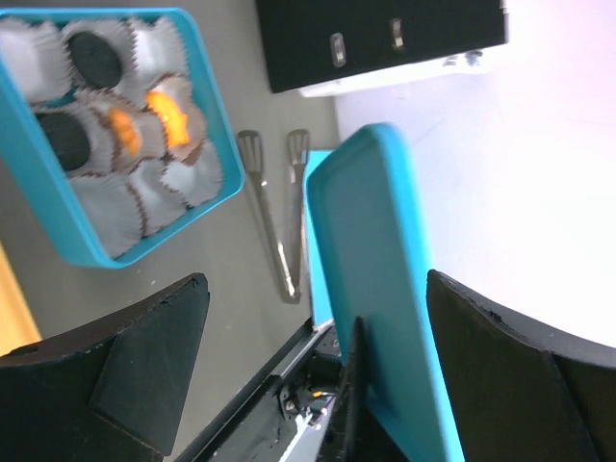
### If I crop a thin strip at a time from the left side, which of the black cookie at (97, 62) or the blue lid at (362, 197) stays in the picture longer?
The blue lid.

### Suppose a robot drags the black cookie a little to the left. Relative to the image, is that toward the centre or away from the centre?
Away from the centre.

### In top-left-origin pixel coordinates, is the y of the black cookie minus the y of the blue lid positive or negative?
Negative.

### A scan reads the image's pixels row by row starting from the top. Which does it reach first, the blue lid or the black cookie?
The black cookie.

